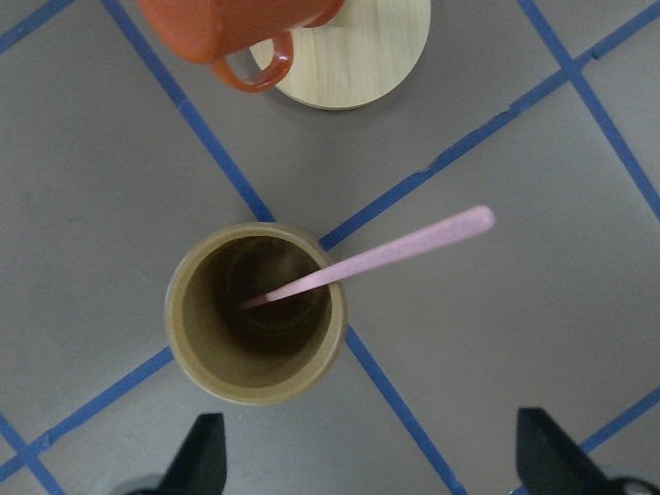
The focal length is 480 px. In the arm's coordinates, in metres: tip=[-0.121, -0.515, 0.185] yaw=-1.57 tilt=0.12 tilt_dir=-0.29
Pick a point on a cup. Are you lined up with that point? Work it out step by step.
Cup: pixel (217, 350)
Going straight down, the gripper lands at: (341, 327)
Error right in the picture ≈ -0.069 m
Error up in the picture ≈ 0.005 m (measured in the arm's xy plane; from this camera angle, the point appears below the landing spot)
Picture right, in the arm's axes = (cos(yaw), sin(yaw)) = (cos(-1.57), sin(-1.57)) = (0.001, -1.000)
Picture up, in the arm's axes = (-sin(yaw), cos(yaw)) = (1.000, 0.001)
Move = error right × picture right + error up × picture up = -0.069 × (0.001, -1.000) + 0.005 × (1.000, 0.001) = (0.005, 0.069) m
Target = tip + move = (-0.121, -0.515) + (0.005, 0.069) = (-0.116, -0.446) m
Distance to move = √(0.005² + 0.069²) = 0.069 m
Lined up (within 0.02 m)? 0.069 ≥ 0.02, so no
